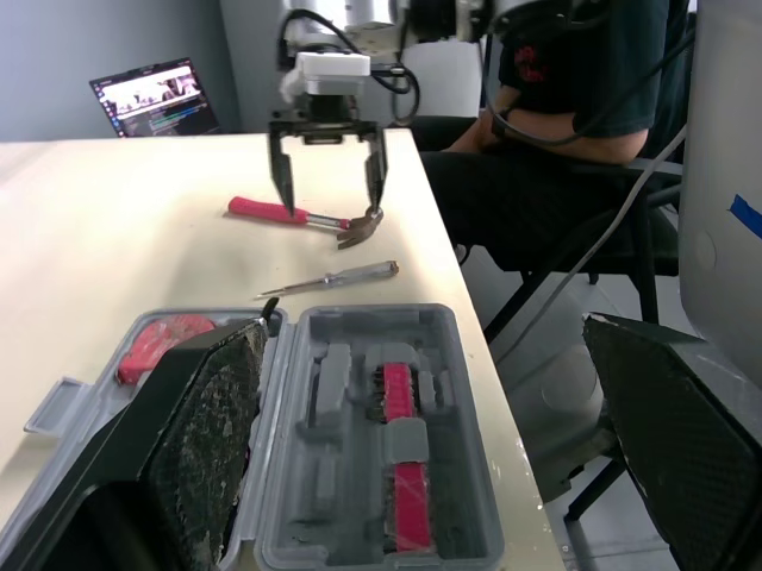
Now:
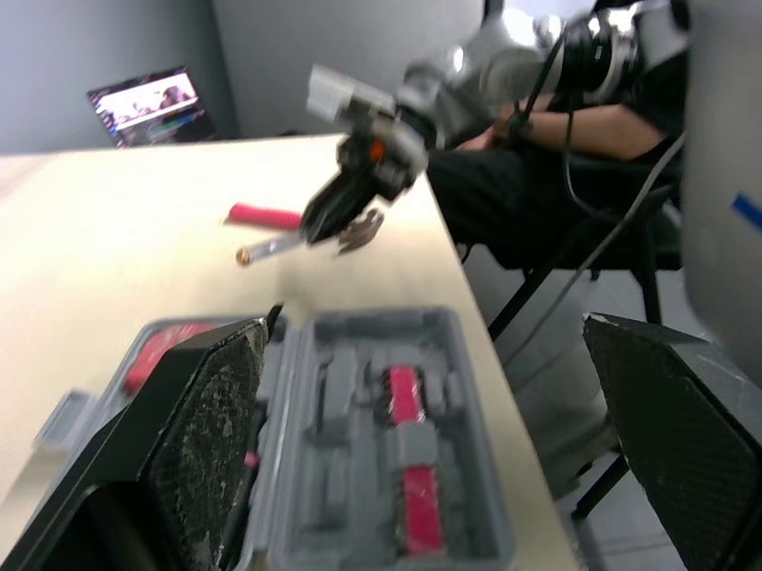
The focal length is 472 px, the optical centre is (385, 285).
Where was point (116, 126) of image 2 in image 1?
[118, 116]
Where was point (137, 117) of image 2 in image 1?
[139, 107]
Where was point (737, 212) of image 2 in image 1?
[734, 215]
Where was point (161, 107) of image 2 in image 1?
[163, 99]
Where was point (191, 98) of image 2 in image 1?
[193, 90]
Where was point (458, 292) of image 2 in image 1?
[456, 291]
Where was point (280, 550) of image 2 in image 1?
[267, 543]
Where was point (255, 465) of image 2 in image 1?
[246, 458]
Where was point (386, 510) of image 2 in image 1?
[375, 506]
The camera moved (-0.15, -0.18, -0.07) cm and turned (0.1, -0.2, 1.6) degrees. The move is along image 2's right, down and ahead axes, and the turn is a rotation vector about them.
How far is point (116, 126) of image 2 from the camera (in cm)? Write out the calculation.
In image 1: (118, 116)
Lens distortion: small
With the camera's turn undone = (118, 116) rotated by (-0.1, 0.2, -1.6) degrees = (116, 125)
Shift in y = 125 − 126 = -1 px, too small to triangulate
Depth by eye ≈ 89.2 cm
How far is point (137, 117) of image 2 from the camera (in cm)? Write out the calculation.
In image 1: (139, 107)
Lens distortion: small
With the camera's turn undone = (139, 107) rotated by (-0.1, 0.2, -1.6) degrees = (136, 115)
Shift in y = 115 − 117 = -2 px, too small to triangulate
Depth by eye ≈ 91.1 cm
